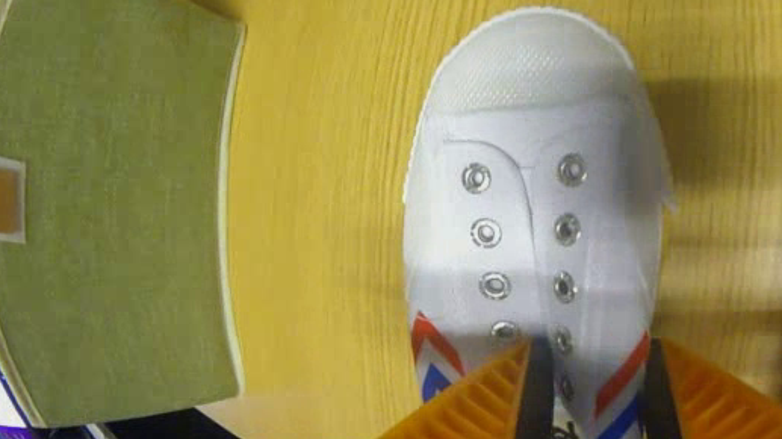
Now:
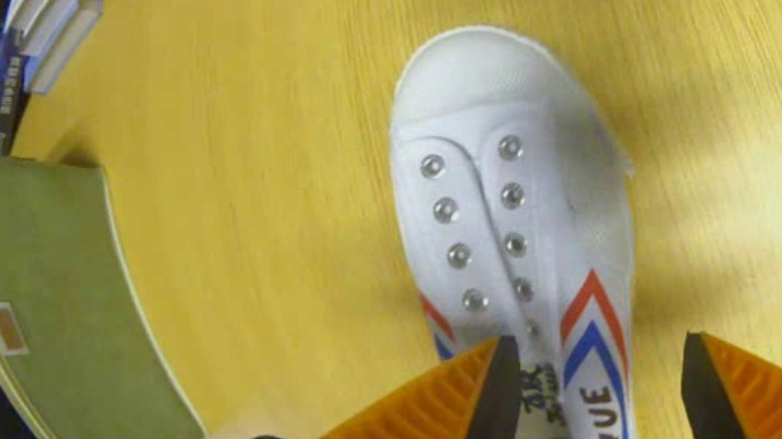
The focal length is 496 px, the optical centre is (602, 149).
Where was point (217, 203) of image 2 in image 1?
hidden
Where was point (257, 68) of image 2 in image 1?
out of view
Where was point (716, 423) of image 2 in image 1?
on the gripper
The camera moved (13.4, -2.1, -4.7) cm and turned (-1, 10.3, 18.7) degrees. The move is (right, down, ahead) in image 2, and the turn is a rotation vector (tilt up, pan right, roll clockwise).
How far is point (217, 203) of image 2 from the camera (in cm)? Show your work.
Match in image 1: hidden, so can't triangulate
Depth by eye: about 23.5 cm
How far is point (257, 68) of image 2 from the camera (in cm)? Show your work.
Match in image 1: out of view, so can't triangulate
Depth by eye: about 23.4 cm
